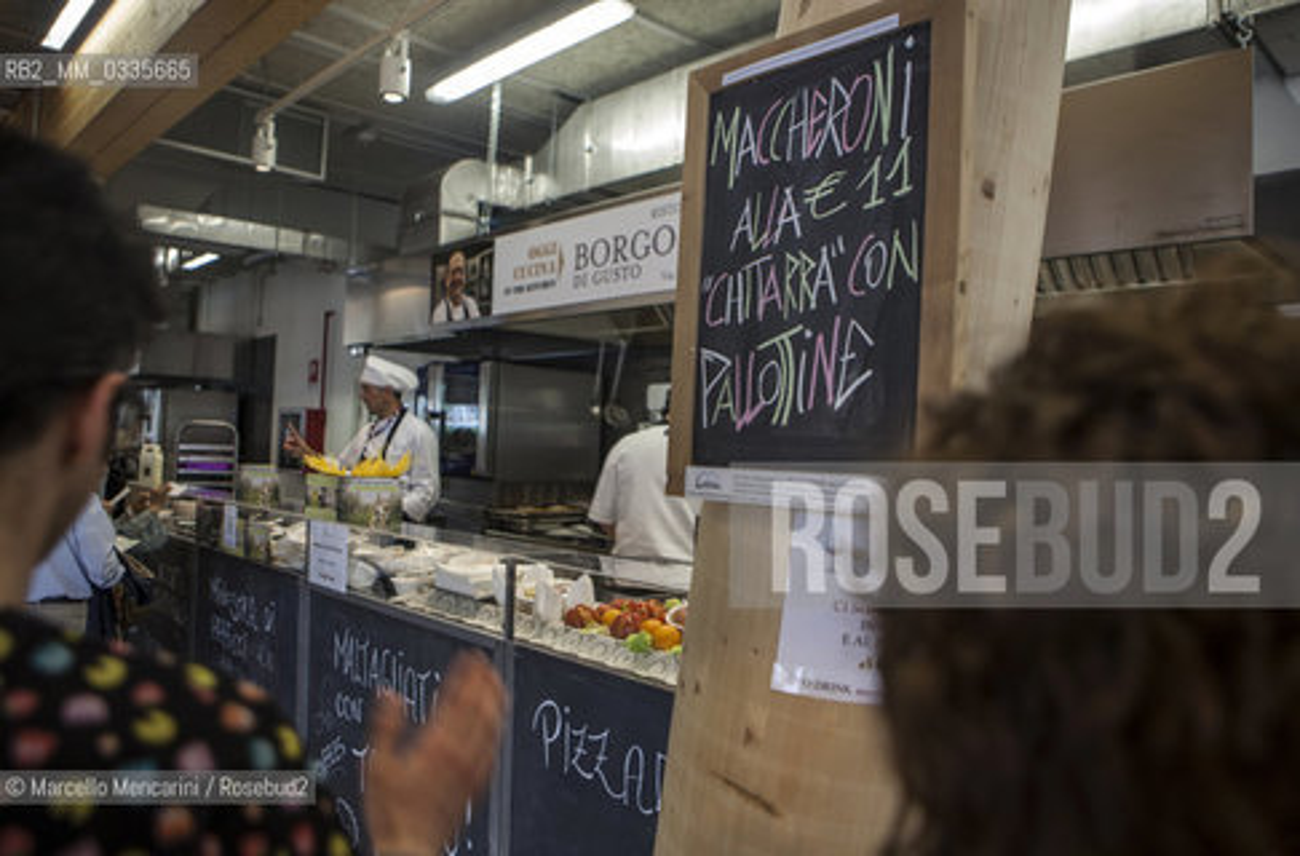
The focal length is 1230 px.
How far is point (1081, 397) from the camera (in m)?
1.682
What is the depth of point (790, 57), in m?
2.384
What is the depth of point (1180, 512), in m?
1.690
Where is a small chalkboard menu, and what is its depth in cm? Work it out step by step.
Pixel: (814, 252)
Endpoints: (787, 456), (841, 33)
Apparent span = √((841 - 787)² + (456 - 33)²) = 426 px
Actual span ≈ 81.3 cm
Distance = focal length × actual span / apparent span = 1230 × 81.3 / 426 = 234.7 cm
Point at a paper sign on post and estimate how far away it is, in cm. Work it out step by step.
Pixel: (825, 635)
Endpoints: (806, 544), (843, 702)
Apparent span = √((843 - 806)² + (702 - 544)²) = 162 px
Actual span ≈ 30.3 cm
Distance = focal length × actual span / apparent span = 1230 × 30.3 / 162 = 230.1 cm
